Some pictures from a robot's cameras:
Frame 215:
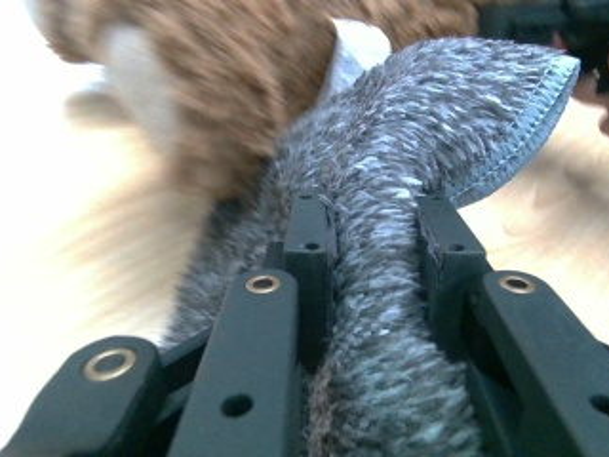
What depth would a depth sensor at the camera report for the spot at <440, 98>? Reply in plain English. Seen from the camera, the spot at <440, 98> lies at a depth of 116 mm.
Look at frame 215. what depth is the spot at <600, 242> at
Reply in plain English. The spot at <600, 242> lies at roughly 247 mm from the camera.
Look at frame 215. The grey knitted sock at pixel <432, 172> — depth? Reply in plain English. The grey knitted sock at pixel <432, 172> lies at roughly 109 mm from the camera.
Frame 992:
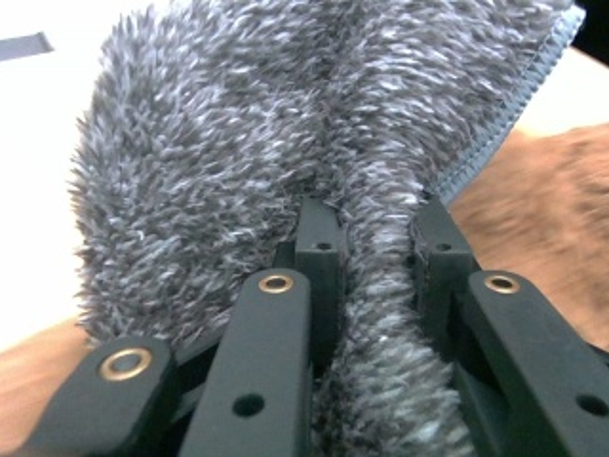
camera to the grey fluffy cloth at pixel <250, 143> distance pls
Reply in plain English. The depth of the grey fluffy cloth at pixel <250, 143> is 124 mm.
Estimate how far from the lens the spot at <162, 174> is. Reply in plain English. Along the camera's viewing axis, the spot at <162, 174> is 126 mm out.
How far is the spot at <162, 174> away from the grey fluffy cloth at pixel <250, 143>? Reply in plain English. The estimated distance from the grey fluffy cloth at pixel <250, 143> to the spot at <162, 174> is 27 mm.
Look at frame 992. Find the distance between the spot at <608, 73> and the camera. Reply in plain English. The distance between the camera and the spot at <608, 73> comes out to 392 mm.
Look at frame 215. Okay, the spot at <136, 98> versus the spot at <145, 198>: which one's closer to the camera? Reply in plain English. When the spot at <136, 98> and the spot at <145, 198> are compared by distance to the camera, the closer is the spot at <136, 98>.
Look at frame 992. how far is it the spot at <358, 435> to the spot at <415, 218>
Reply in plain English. distance from the spot at <358, 435> to the spot at <415, 218> is roughly 48 mm
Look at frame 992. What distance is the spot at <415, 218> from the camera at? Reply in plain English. The distance from the camera to the spot at <415, 218> is 94 mm.
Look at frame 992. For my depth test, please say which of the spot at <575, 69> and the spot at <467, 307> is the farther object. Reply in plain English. Given the spot at <575, 69> and the spot at <467, 307>, the farther one from the lens is the spot at <575, 69>.
